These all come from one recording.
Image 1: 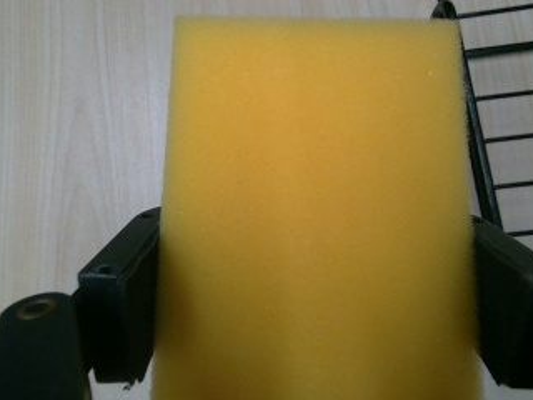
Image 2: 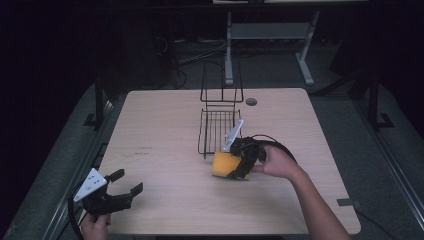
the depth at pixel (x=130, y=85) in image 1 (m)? about 0.185 meters
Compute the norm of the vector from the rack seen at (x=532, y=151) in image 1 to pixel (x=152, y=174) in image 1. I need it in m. about 0.179 meters
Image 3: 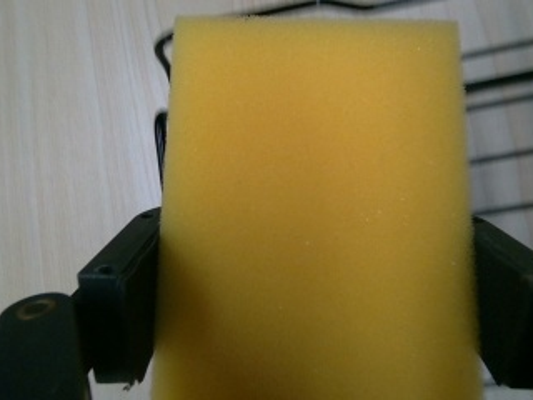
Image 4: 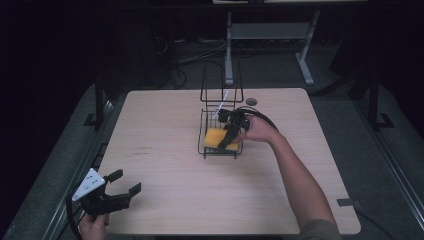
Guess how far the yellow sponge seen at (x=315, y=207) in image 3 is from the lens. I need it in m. about 0.068 meters
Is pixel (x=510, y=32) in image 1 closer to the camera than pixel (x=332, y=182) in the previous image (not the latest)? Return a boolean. false
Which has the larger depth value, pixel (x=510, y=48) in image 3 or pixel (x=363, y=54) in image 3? pixel (x=510, y=48) in image 3
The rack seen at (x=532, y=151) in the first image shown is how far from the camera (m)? about 0.165 meters
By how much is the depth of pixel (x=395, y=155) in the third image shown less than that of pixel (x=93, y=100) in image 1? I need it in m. 0.116 meters
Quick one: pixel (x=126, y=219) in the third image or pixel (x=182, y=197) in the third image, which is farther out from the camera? pixel (x=126, y=219) in the third image
